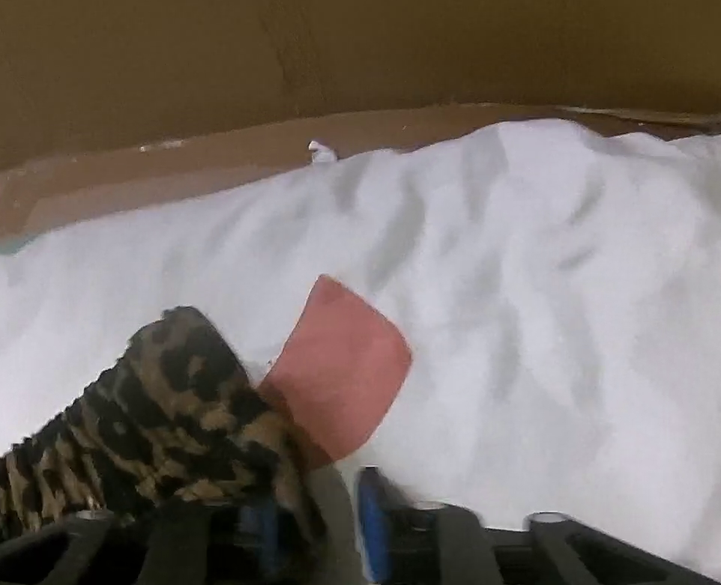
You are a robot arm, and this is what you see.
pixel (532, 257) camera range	18.4 cm
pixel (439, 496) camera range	15.6 cm
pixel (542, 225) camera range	18.6 cm
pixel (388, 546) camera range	9.3 cm
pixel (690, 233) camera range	16.4 cm
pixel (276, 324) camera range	19.8 cm
